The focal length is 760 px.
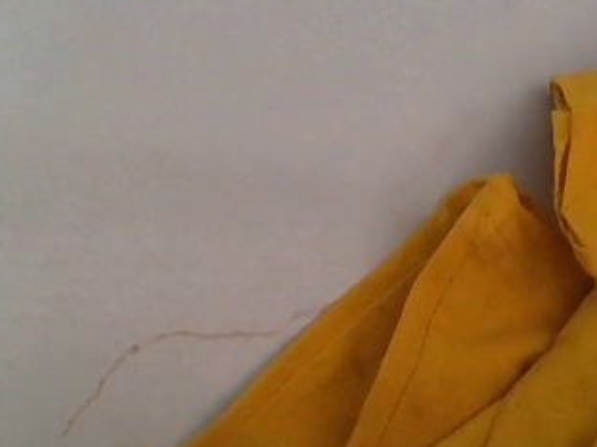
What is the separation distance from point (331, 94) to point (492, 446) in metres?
0.109

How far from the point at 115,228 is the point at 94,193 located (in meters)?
0.010

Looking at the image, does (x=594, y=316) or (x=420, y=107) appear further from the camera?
(x=420, y=107)

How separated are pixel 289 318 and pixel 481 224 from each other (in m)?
0.061

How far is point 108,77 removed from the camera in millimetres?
205

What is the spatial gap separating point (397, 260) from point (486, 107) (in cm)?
6.2

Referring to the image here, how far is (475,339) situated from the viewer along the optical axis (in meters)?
0.212

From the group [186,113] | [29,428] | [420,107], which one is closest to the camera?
[29,428]

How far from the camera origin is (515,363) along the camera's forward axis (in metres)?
0.212

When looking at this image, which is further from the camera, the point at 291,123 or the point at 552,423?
the point at 291,123

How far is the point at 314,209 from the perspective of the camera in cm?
21.6

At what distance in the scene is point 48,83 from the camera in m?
0.200

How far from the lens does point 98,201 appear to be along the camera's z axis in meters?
0.198

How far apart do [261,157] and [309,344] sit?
54mm

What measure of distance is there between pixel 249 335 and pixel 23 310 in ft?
0.188

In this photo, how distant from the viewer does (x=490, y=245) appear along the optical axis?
0.705ft

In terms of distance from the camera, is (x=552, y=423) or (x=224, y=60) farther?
(x=224, y=60)

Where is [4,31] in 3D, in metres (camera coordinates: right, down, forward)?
(-0.076, -0.050, 0.199)

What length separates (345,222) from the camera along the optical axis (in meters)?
0.218

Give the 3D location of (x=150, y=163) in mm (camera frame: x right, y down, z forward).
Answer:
(-40, -16, 204)

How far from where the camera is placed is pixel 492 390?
209mm

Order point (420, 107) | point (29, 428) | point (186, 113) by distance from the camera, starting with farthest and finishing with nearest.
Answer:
1. point (420, 107)
2. point (186, 113)
3. point (29, 428)

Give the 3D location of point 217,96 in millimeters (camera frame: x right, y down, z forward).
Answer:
(-23, -35, 214)
